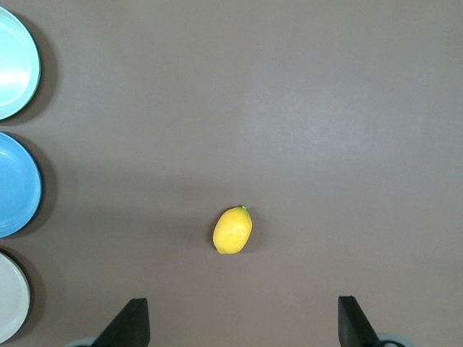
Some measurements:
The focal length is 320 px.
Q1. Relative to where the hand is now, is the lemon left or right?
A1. left

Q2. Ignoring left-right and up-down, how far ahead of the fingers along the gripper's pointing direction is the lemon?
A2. 0.365 meters

